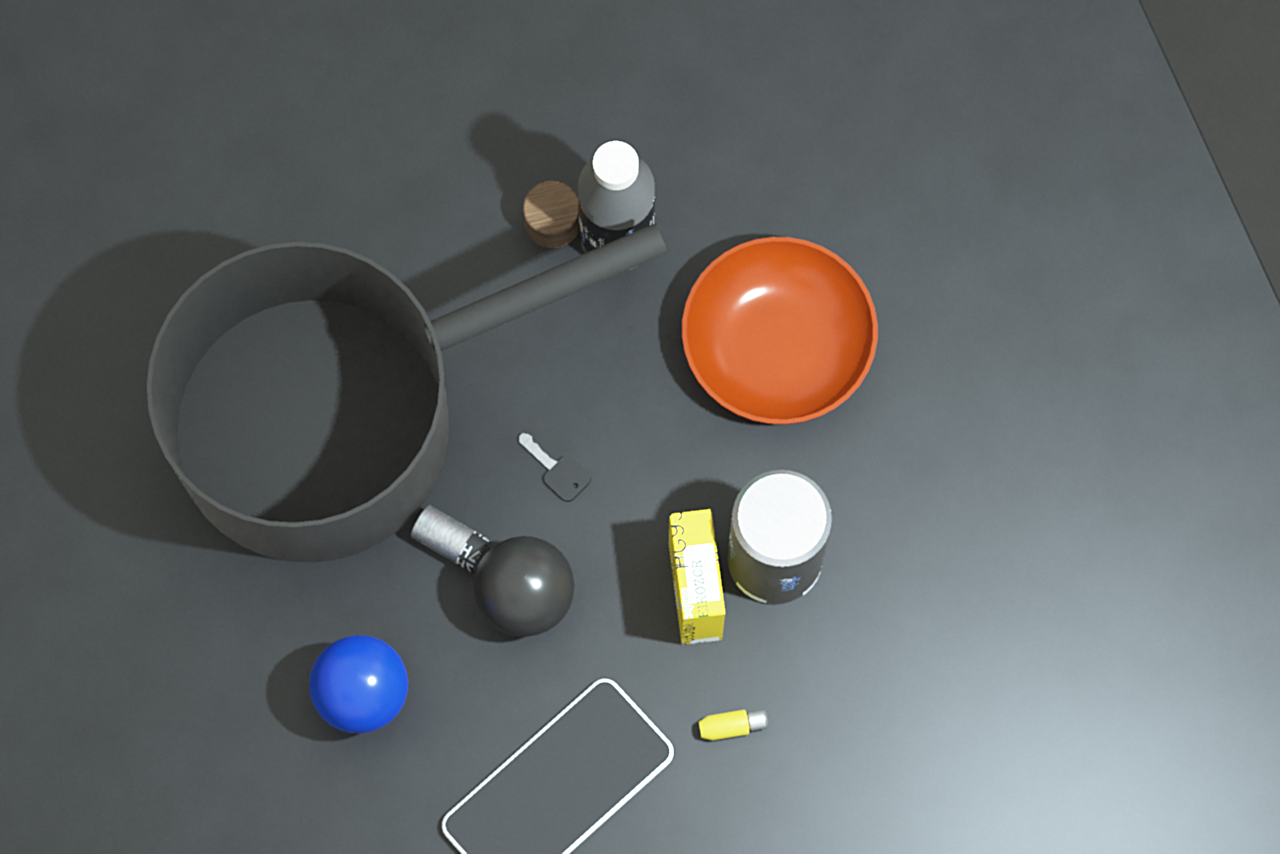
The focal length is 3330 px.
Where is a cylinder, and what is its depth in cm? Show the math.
Location: (551, 214)
Opposite edges: (549, 181), (553, 247)
Size in the image = sqrt((553 - 549)^2 + (247 - 181)^2) = 66 px
Real size: about 4.7 cm
Depth = focal length * real size / size in the image = 3330 * 4.7 / 66 = 237.1 cm
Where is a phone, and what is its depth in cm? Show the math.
Location: (563, 779)
Opposite edges: (521, 748), (594, 830)
Size in the image = sqrt((594 - 521)^2 + (830 - 748)^2) = 110 px
Real size: about 7.5 cm
Depth = focal length * real size / size in the image = 3330 * 7.5 / 110 = 227.0 cm
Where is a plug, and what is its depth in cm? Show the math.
Location: (732, 724)
Opposite edges: (700, 729), (766, 718)
Size in the image = sqrt((766 - 700)^2 + (729 - 718)^2) = 67 px
Real size: about 4.6 cm
Depth = focal length * real size / size in the image = 3330 * 4.6 / 67 = 228.6 cm
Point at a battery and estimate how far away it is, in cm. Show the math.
Location: (450, 538)
Opposite edges: (418, 520), (482, 557)
Size in the image = sqrt((482 - 418)^2 + (557 - 520)^2) = 74 px
Real size: about 5.2 cm
Depth = focal length * real size / size in the image = 3330 * 5.2 / 74 = 234.0 cm
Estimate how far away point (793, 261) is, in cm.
236.5
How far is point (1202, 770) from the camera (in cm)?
228.6
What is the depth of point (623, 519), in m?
2.33
